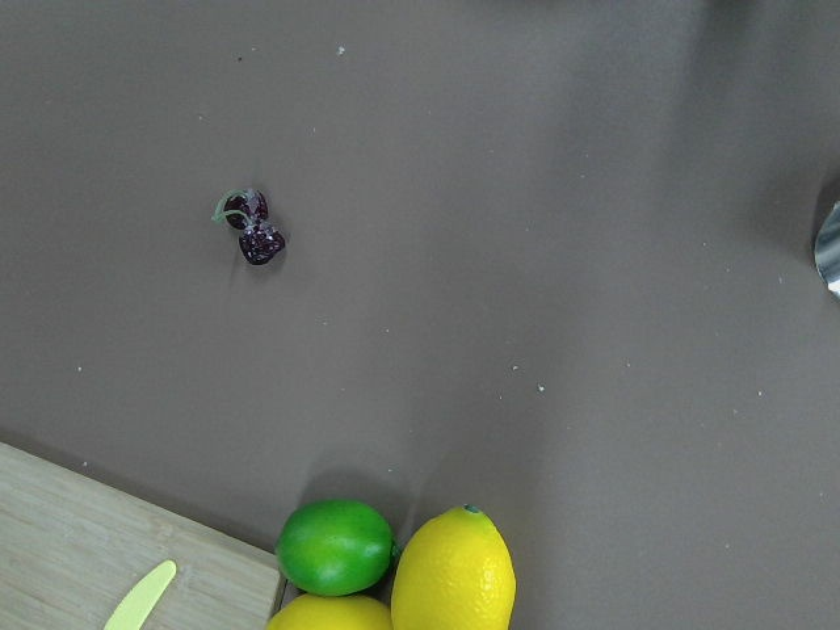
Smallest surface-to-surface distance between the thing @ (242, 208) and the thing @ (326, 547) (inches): 6.9
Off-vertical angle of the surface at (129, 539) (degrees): 85
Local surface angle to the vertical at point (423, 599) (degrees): 70
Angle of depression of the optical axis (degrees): 77
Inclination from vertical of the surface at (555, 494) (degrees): 90
